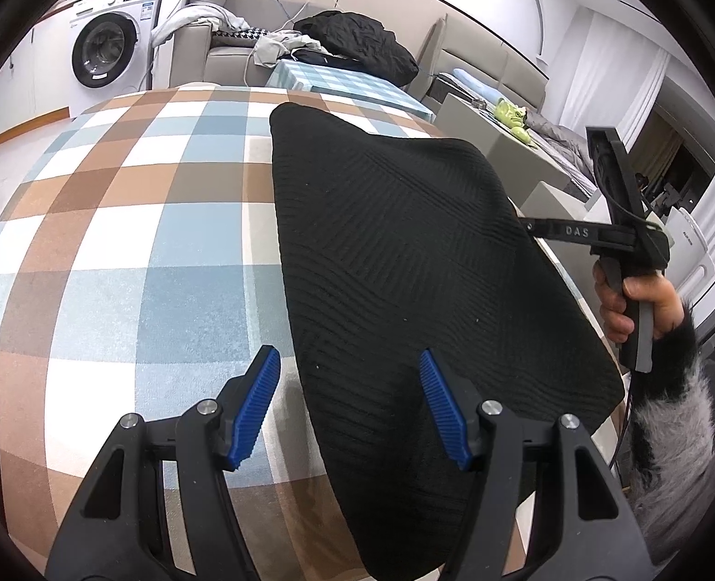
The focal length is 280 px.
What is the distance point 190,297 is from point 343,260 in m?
0.102

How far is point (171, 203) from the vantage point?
0.648ft

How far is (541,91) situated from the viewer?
227.6 cm

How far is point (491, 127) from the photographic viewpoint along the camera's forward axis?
2.480 ft

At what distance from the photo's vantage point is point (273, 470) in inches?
4.71

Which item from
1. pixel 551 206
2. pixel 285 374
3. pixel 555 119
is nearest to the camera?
pixel 285 374

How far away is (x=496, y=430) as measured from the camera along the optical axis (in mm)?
65

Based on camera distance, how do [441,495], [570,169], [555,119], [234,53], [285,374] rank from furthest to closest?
[555,119] → [570,169] → [234,53] → [285,374] → [441,495]

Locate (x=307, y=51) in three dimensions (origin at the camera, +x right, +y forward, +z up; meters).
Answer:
(-0.272, 1.159, 1.347)

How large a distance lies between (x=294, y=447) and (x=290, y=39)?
5.948ft

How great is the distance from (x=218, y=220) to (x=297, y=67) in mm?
1355

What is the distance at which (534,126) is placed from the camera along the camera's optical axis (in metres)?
1.982

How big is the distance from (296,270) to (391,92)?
1.497 meters

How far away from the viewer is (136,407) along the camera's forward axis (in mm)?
109

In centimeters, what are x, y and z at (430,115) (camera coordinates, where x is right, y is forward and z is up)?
(36.4, 115.4, 84.0)

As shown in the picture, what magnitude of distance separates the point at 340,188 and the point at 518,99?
3483 millimetres

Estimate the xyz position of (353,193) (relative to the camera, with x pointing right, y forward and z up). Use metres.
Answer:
(-0.003, 0.205, 0.073)

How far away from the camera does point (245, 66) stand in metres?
1.140

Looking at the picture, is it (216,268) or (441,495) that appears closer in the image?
(441,495)

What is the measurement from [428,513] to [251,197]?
0.265 meters

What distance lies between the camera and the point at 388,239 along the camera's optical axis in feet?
0.622

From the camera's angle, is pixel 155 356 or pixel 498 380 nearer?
pixel 155 356

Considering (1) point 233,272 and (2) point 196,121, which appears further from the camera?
(2) point 196,121
